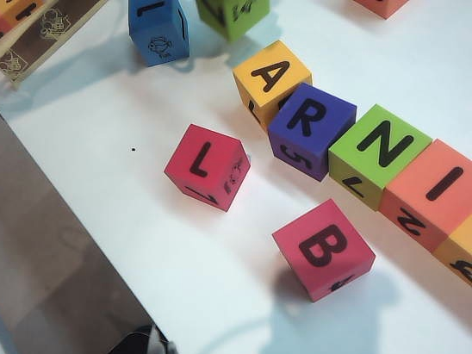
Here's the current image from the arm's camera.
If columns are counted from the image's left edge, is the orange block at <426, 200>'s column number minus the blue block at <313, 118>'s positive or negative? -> positive
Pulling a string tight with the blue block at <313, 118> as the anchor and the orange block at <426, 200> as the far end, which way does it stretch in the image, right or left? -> right
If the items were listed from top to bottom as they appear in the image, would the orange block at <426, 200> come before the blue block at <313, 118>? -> no
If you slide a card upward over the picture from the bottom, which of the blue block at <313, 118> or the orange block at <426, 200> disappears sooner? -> the orange block
